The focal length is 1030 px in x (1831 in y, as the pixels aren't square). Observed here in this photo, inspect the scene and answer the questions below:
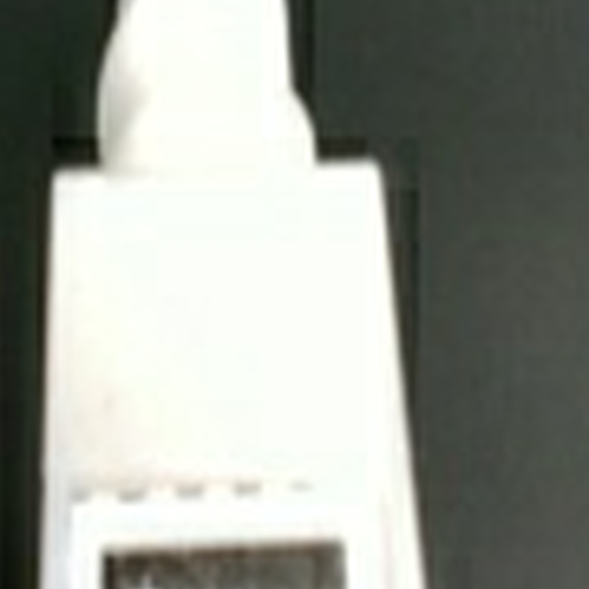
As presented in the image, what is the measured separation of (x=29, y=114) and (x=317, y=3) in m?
0.041

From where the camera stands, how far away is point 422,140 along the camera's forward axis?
13.8 centimetres

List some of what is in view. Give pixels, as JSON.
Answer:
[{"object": "rounded white peg", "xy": [199, 42]}]

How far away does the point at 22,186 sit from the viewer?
136 millimetres

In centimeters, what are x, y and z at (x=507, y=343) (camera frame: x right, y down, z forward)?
(2.5, 0.3, 12.8)

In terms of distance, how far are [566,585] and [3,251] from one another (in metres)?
0.072

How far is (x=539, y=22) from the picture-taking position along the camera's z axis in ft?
0.477

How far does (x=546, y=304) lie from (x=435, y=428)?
0.017 metres

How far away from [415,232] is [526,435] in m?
0.020

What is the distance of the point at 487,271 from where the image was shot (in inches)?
5.17

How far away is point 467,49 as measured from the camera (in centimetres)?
14.4

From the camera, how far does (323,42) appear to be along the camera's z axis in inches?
5.70

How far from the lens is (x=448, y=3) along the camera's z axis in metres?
0.147

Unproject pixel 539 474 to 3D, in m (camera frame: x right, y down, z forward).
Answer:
(0.028, 0.012, 0.122)

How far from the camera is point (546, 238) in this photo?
0.436 ft
